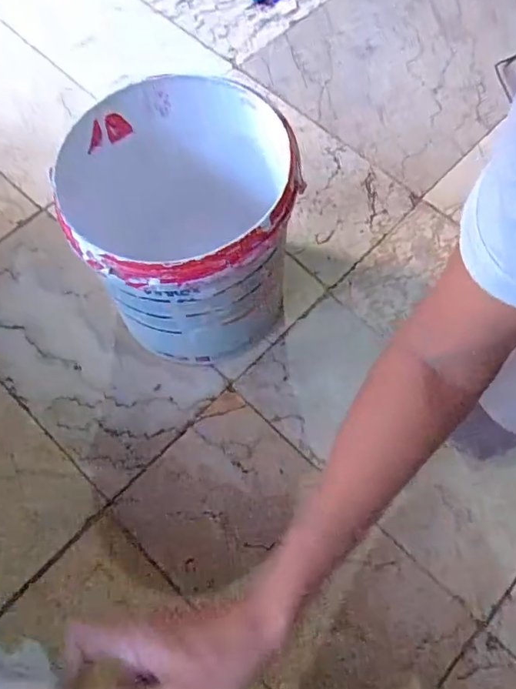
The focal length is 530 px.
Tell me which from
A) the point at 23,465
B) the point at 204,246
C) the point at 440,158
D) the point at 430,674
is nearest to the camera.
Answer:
the point at 430,674

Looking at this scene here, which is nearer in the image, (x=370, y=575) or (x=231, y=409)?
(x=370, y=575)

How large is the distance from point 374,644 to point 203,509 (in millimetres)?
183

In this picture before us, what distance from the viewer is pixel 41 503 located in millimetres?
482

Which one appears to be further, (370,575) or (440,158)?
(440,158)

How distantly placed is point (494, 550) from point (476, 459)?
3.18 inches

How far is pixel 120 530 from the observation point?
471 mm

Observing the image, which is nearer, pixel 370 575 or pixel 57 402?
pixel 370 575

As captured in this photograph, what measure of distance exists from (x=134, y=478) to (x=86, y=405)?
0.088m

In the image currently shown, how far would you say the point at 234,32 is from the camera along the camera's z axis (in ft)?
2.385

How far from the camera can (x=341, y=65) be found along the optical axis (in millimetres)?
714

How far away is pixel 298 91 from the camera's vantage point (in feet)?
2.187

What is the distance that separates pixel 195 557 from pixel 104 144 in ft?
1.172

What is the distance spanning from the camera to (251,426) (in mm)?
503

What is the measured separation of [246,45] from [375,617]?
2.300 feet

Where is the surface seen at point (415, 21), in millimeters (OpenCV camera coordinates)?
(216, -441, 725)

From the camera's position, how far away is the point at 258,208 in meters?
0.541

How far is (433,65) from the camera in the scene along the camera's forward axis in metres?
0.684

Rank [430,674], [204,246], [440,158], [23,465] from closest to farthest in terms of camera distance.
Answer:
[430,674] → [23,465] → [204,246] → [440,158]

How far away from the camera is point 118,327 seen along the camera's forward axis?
1.766 ft

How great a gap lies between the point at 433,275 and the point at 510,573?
29.8 cm

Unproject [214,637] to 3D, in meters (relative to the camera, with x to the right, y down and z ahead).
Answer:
(-0.025, 0.173, 0.308)

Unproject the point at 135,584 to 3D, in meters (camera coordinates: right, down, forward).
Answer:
(-0.105, 0.206, 0.450)
